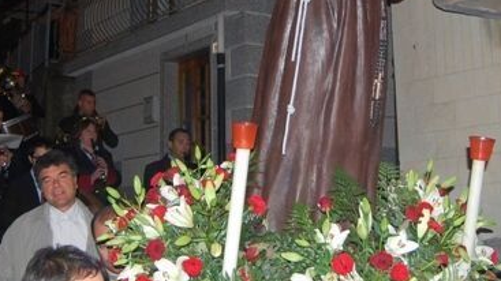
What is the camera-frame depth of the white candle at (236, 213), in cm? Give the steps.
Edge pixels: (243, 148), (228, 278)
True size across the view ≈ 39.3 cm
Size in the image = √((243 - 228)² + (278 - 148)²) = 131 px
Focal length ≈ 850 px
Depth = focal length × true size / size in the image = 850 × 39.3 / 131 = 255.0 cm
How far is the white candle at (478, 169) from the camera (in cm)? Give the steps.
Edge pixels: (484, 136), (468, 254)
True size across the view ≈ 37.9 cm
Size in the image = √((484 - 468)² + (254 - 136)²) = 119 px
Depth = focal length × true size / size in the image = 850 × 37.9 / 119 = 270.7 cm
